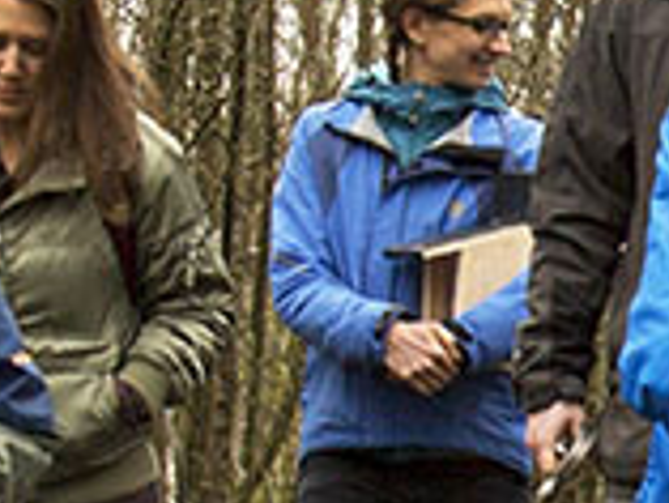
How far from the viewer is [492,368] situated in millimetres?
4431

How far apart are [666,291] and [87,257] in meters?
1.40

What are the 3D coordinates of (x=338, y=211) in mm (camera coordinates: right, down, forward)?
(7, -63, 4719)

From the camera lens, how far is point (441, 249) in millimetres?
4512

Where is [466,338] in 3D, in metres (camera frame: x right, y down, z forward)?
(0.19, 0.12, 4.36)

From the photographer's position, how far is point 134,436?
3.91m

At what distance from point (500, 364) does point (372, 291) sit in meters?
0.36

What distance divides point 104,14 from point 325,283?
686mm

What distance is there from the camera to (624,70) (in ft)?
11.2

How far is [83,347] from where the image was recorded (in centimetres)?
397

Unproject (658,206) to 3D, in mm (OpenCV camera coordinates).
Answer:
(305, -42, 2863)

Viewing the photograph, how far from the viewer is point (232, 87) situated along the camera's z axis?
207 inches

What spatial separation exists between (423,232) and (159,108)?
1.79ft

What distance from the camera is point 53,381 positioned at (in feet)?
12.5

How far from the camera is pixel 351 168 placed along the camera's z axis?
473 centimetres

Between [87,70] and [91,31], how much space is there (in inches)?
2.0

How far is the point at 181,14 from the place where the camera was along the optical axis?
5.15 m
